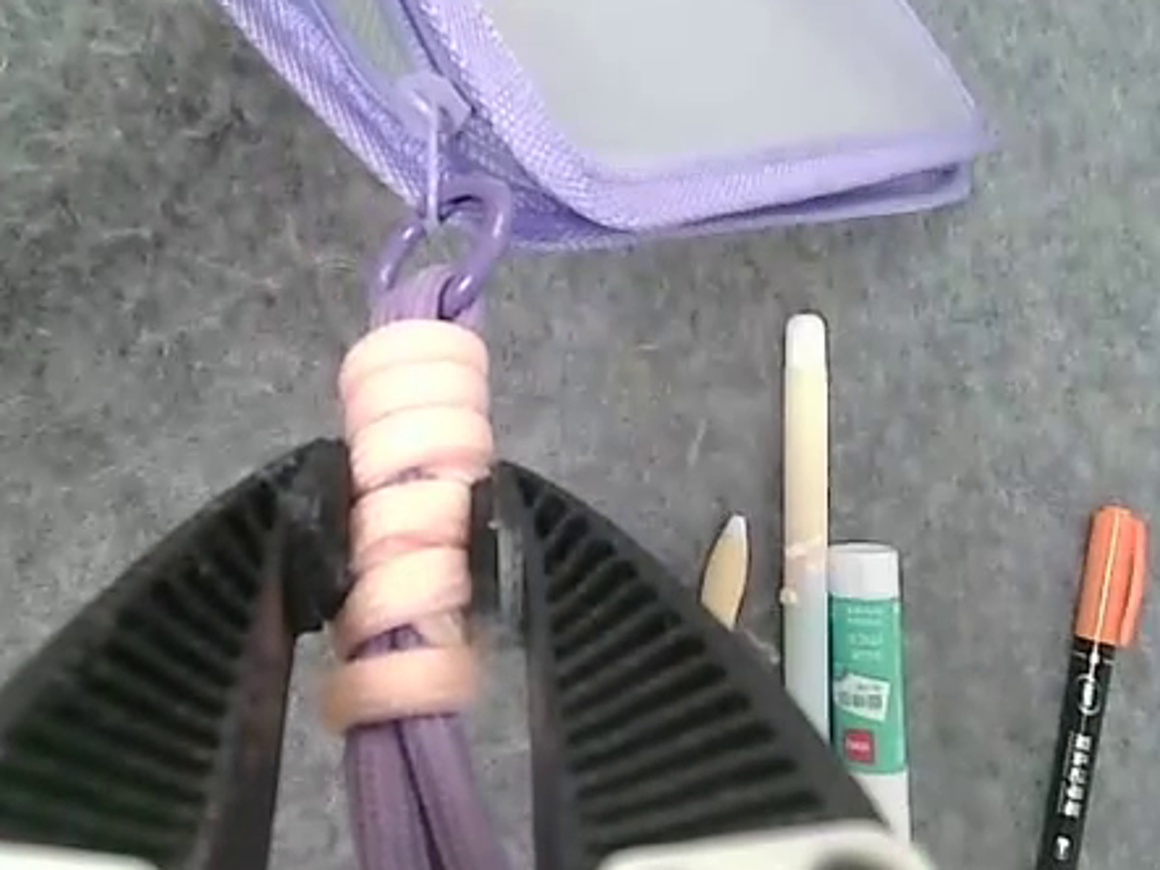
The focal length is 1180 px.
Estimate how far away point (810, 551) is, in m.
0.328
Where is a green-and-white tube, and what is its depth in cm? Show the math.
Location: (865, 572)
Endpoints: (832, 692), (902, 689)
Span in pixels = sqrt((902 - 832)^2 + (692 - 689)^2) = 70 px
Physical span ≈ 1.9 cm
Depth = focal length * physical span / span in pixels = 1180 * 1.9 / 70 = 32.0 cm
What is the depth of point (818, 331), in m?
0.339
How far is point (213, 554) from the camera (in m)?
0.111
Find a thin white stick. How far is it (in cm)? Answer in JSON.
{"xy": [805, 331], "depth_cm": 33.8}
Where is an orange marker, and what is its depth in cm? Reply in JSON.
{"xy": [1114, 572], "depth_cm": 34.8}
